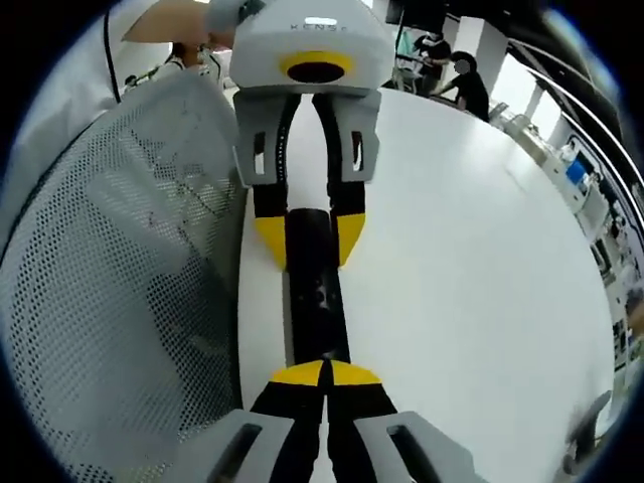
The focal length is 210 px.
When the point at (273,111) and the point at (240,285) are compared by camera distance, the farther is the point at (240,285).
With the point at (337,228) set to zero depth, the point at (470,145) sits at 22.6 centimetres.
distance from the point at (472,339) to the point at (240,285) is roughly 20.7 centimetres
The 3D distance between the point at (506,246) and the point at (470,145) comes to 32.6 centimetres.
A string stretched from the point at (337,228) to the point at (273,111) would measure 9.1 centimetres.
The distance between the lens and the point at (472,339) is 14.8 centimetres.
The camera is separated from the point at (482,255) by 19.8 centimetres.
